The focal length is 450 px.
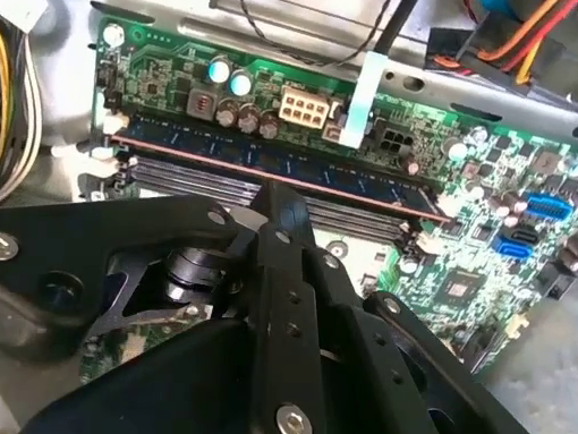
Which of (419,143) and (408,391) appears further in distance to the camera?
(419,143)

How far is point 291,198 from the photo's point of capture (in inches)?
5.85

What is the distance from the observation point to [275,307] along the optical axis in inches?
3.33

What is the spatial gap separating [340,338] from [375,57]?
0.115 meters

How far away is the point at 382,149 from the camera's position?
0.626 feet

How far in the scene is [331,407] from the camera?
0.077m

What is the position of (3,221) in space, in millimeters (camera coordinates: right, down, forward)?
(-48, 1, 73)

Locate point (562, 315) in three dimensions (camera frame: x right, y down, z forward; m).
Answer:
(0.142, 0.051, 0.239)

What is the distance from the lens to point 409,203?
0.186 meters

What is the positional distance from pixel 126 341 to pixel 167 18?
0.564 feet

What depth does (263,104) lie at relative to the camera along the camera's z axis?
0.187 metres

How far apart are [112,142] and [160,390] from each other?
139mm

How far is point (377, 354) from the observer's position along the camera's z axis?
85 mm

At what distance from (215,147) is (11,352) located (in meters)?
0.122

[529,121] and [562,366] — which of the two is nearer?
[529,121]

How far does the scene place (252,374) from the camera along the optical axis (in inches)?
2.69

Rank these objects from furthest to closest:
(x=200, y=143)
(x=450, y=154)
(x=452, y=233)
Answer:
(x=452, y=233)
(x=450, y=154)
(x=200, y=143)

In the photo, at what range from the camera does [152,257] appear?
0.093 m

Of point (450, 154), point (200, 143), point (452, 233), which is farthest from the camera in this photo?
point (452, 233)

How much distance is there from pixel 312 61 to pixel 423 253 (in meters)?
0.100

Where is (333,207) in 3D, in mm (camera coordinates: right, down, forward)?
(20, -4, 209)

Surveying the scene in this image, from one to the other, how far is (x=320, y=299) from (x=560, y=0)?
0.086m

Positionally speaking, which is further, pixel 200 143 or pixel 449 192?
pixel 449 192
